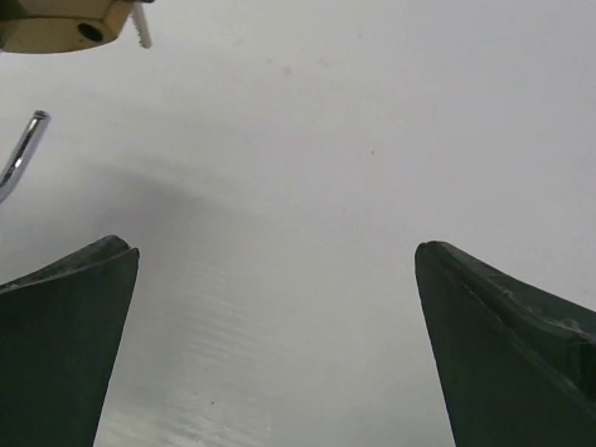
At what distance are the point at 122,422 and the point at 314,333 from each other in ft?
0.305

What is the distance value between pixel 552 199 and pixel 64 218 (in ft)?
0.961

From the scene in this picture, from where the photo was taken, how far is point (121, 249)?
0.139 metres

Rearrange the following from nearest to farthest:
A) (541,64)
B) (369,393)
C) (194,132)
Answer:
(369,393), (194,132), (541,64)

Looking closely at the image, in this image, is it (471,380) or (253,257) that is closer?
(471,380)

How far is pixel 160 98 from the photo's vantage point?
1.058 ft

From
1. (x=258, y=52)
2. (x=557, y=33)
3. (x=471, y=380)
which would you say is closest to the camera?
(x=471, y=380)

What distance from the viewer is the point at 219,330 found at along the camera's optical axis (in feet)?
0.778

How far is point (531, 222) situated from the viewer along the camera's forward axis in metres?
0.304

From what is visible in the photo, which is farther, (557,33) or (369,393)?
(557,33)

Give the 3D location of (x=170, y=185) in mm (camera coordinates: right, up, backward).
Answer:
(-73, 22, -282)

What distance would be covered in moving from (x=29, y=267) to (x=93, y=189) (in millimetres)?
55

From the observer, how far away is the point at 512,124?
35.8 centimetres

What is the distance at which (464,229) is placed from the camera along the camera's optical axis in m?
0.294

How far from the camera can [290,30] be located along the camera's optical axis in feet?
1.272

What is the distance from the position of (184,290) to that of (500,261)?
0.175m

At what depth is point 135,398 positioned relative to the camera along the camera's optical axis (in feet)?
0.702

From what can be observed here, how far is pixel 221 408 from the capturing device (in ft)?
0.713

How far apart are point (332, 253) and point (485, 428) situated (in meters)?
0.167

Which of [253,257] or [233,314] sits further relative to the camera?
[253,257]

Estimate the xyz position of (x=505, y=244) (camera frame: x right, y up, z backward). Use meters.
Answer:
(0.121, -0.012, -0.292)

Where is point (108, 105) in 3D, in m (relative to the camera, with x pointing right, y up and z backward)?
(-0.123, 0.077, -0.312)
